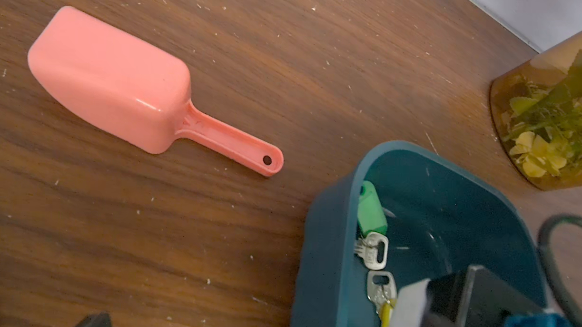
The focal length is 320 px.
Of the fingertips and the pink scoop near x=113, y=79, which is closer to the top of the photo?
The pink scoop near x=113, y=79
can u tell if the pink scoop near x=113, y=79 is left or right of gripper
Left
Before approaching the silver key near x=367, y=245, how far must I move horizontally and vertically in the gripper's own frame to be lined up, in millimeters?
Right: 79 mm and down: 81 mm
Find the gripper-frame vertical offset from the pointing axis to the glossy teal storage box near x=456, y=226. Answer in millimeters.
Down: 80 mm
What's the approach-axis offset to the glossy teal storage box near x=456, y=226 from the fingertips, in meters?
0.13 m
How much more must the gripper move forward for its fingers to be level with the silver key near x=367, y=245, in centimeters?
11 cm
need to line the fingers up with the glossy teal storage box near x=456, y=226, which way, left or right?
Right
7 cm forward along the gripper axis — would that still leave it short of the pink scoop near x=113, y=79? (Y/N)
Y
